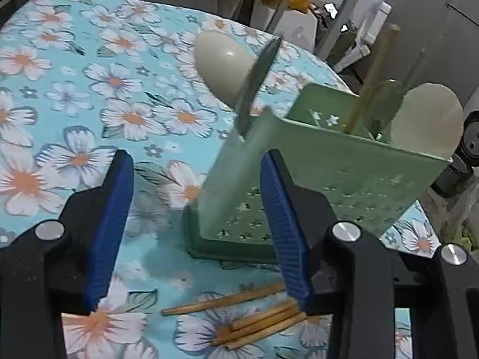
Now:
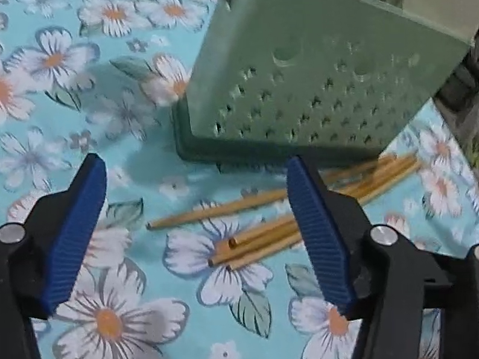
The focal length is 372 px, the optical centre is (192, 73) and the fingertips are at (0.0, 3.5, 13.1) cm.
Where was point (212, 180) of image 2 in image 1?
[216, 275]
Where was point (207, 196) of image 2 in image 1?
[211, 289]
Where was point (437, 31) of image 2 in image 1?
[418, 156]
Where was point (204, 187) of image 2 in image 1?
[209, 281]
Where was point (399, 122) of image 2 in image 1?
[381, 227]
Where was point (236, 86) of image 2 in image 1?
[243, 203]
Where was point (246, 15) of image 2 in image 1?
[256, 149]
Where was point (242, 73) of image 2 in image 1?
[249, 193]
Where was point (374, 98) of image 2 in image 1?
[359, 210]
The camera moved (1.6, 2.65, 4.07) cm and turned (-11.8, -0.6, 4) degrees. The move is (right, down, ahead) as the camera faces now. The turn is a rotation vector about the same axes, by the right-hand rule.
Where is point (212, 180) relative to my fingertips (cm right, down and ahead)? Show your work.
In image 1: (216, 275)
Lens distortion: too large to triangulate
Depth ≈ 23.3 cm
Right of the camera ≈ 1.3 cm
Down from the camera ≈ 6.9 cm
Offset = (right, down, depth) - fingertips = (1.3, 6.9, 23.3) - (0.0, 3.5, 13.1) = (1.3, 3.4, 10.2) cm
Between the fingers? no
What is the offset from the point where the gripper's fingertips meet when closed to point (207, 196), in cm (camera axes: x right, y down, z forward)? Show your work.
In image 1: (211, 289)
Lens distortion: too large to triangulate
Depth ≈ 22.2 cm
Right of the camera ≈ 1.0 cm
Down from the camera ≈ 7.7 cm
Offset = (right, down, depth) - fingertips = (1.0, 7.7, 22.2) - (0.0, 3.5, 13.1) = (1.0, 4.2, 9.1) cm
Between the fingers? no
